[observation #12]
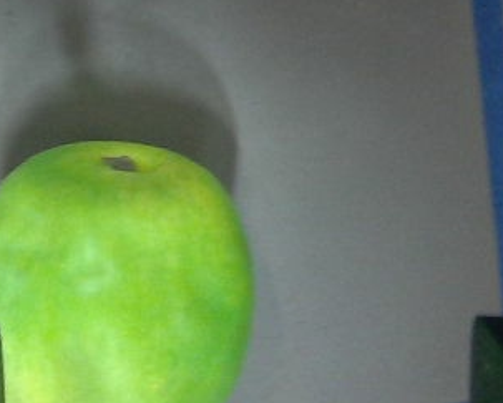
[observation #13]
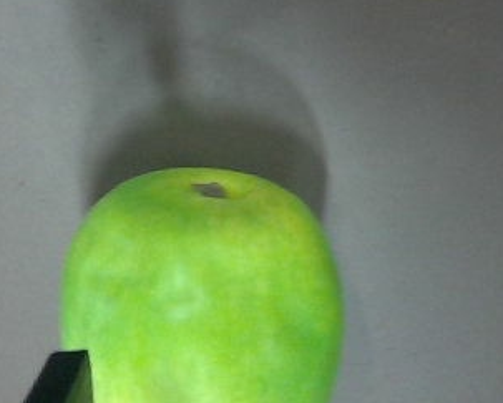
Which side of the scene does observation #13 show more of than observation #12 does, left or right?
Left
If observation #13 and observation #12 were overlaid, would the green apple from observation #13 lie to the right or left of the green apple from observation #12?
Right
